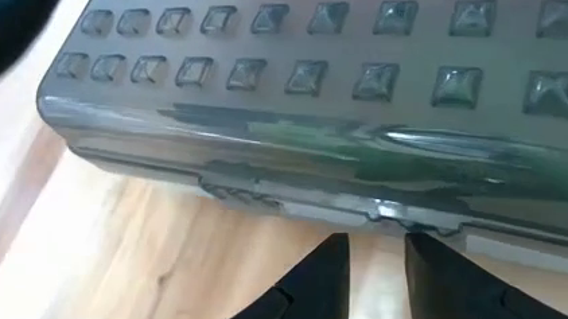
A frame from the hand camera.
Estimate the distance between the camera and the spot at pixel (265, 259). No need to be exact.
around 16 centimetres
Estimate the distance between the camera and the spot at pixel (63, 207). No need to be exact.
around 22 centimetres
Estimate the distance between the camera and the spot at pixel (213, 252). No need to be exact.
around 17 centimetres
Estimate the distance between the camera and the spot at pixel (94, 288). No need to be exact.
around 19 centimetres
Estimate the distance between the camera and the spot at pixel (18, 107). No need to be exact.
around 28 centimetres
